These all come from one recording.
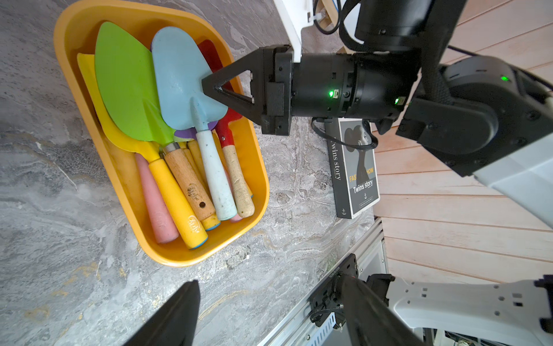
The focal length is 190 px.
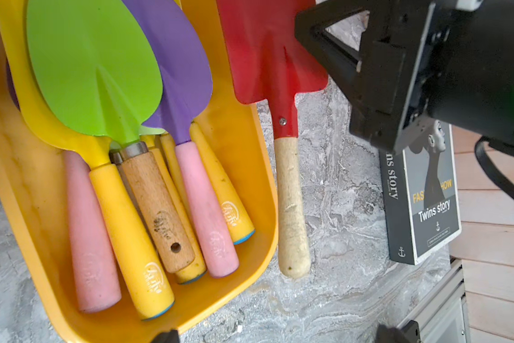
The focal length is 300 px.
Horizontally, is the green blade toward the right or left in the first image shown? Left.
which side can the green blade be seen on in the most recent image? Left.
